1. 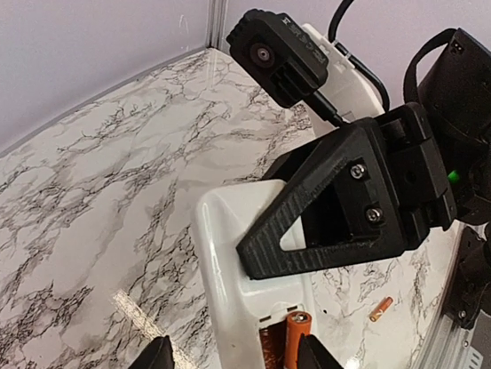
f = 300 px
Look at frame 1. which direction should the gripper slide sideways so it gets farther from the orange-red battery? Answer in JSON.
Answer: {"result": "left"}
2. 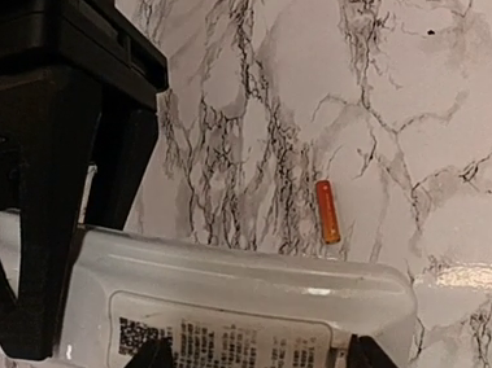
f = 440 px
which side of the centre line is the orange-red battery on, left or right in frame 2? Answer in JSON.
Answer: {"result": "right"}
